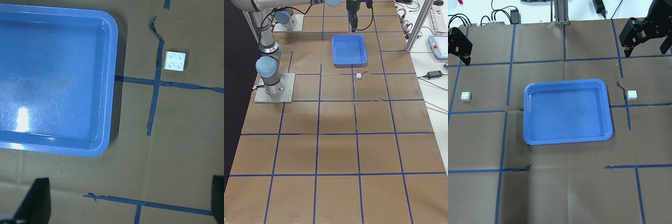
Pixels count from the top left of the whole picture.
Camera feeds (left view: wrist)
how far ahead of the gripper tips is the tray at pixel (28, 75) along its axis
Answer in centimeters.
36
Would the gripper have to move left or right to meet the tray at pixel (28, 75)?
left
